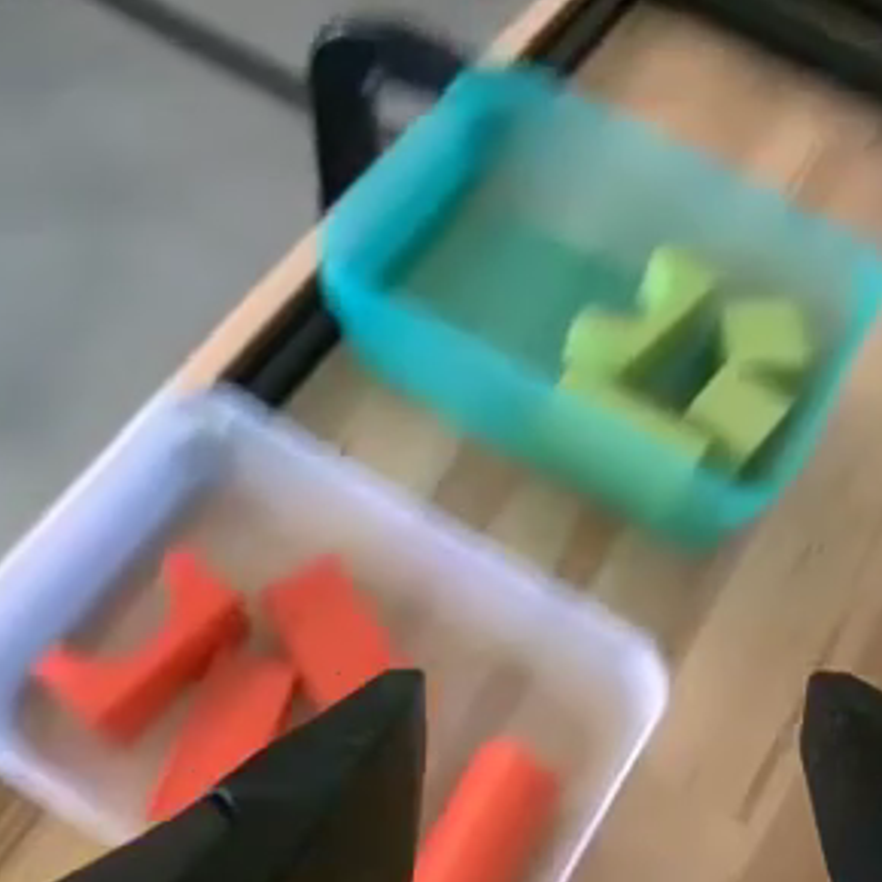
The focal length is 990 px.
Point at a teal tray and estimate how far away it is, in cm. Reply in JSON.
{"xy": [506, 220], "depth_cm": 43.5}
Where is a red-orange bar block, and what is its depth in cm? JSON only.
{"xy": [114, 691], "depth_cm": 30.9}
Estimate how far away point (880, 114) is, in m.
0.49
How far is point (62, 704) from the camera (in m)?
0.33
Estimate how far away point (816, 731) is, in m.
0.10
